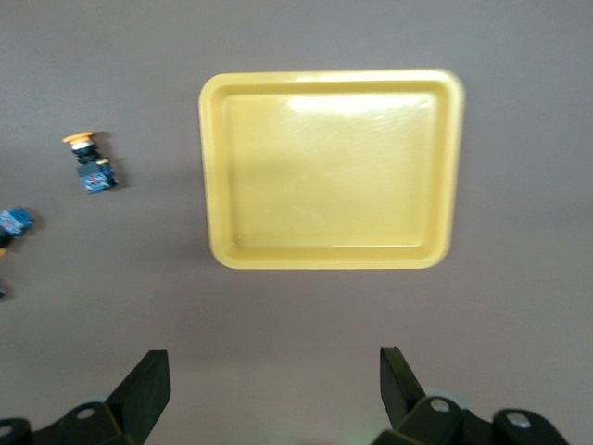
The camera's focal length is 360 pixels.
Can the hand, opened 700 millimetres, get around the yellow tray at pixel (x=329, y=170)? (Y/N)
Y
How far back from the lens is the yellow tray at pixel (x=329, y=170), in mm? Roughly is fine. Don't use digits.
four hundred ninety-eight millimetres
